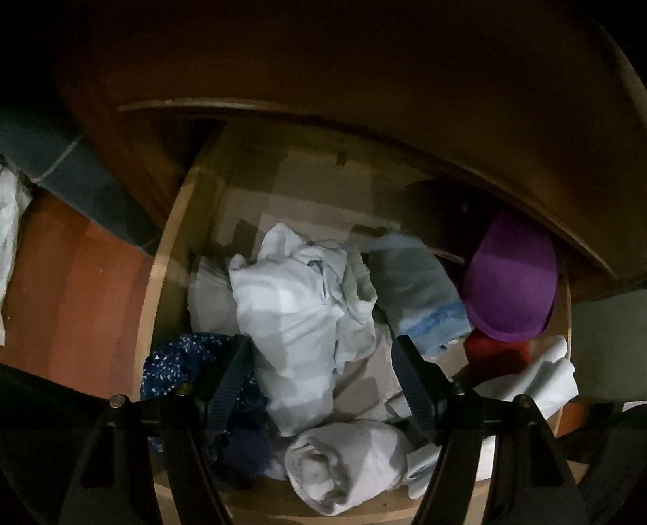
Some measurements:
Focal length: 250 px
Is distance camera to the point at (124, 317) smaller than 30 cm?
no
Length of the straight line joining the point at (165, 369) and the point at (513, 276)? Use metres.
about 0.229 m
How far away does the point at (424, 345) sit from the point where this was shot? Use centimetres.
about 15.4 cm
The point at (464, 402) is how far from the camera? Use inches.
about 2.4 in
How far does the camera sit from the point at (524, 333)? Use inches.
about 6.1 in
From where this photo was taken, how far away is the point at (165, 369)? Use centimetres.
about 9.7 cm
